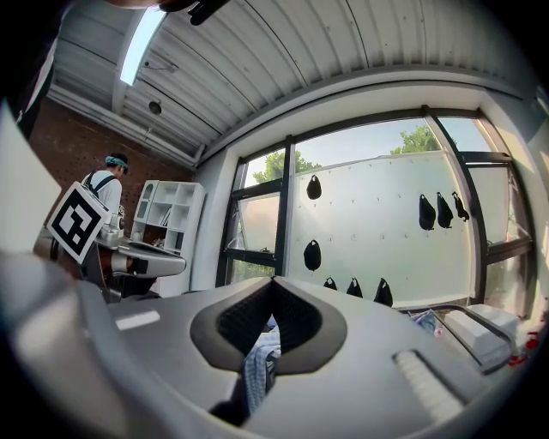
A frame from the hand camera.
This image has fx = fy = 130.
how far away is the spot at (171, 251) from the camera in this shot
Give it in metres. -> 1.360 metres, roughly.
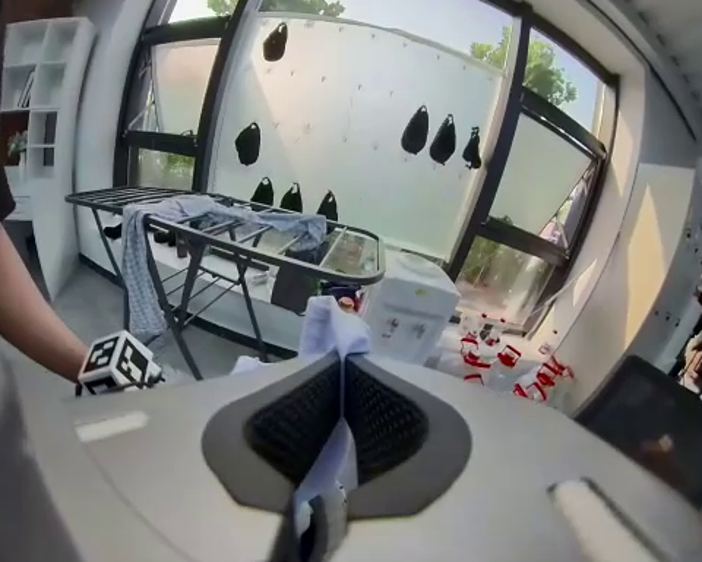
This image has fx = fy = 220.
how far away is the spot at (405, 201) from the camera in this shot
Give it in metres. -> 1.195 metres, roughly.
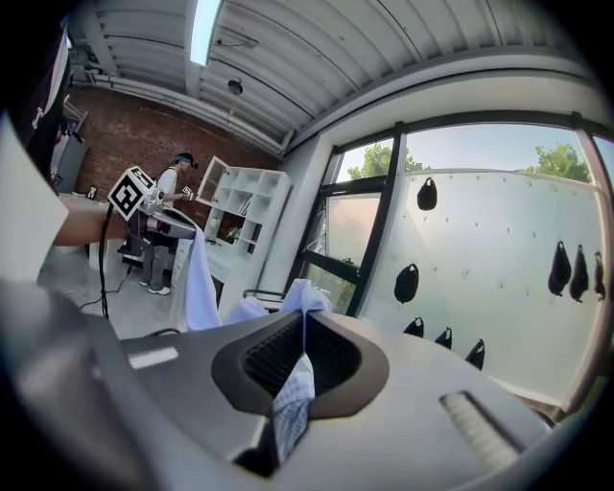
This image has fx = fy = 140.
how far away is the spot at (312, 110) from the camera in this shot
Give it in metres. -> 1.563 metres, roughly.
